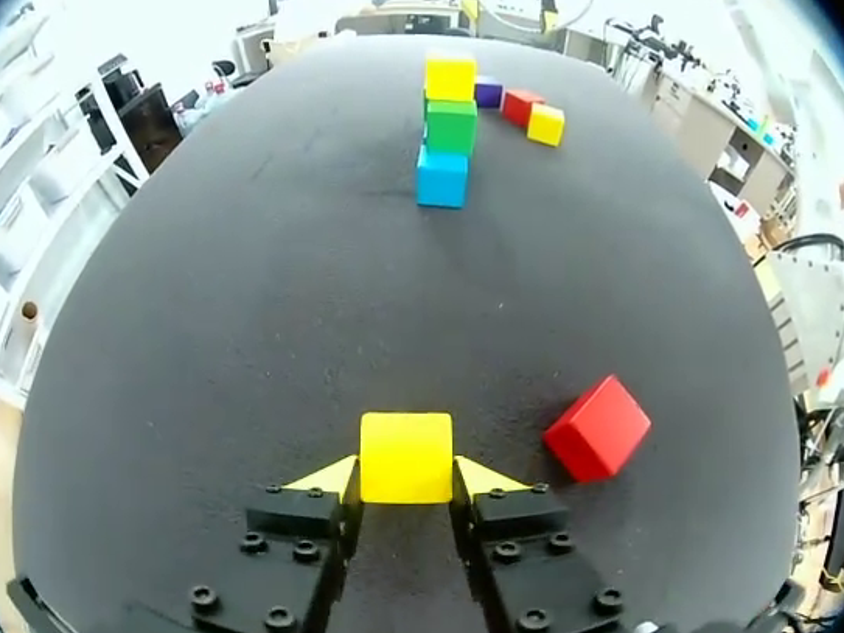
The direct distance between the yellow cube located at 406,447 and the red cube located at 596,437 works out to 7.1 cm.
The yellow cube located at 406,447 is roughly 3.1 cm across.
In the real scene, the purple cube located at 488,92 and the green cube located at 449,118 are separated by 17.8 cm, point to point.
Between the purple cube located at 488,92 and the green cube located at 449,118, the one closer to the camera is the green cube.
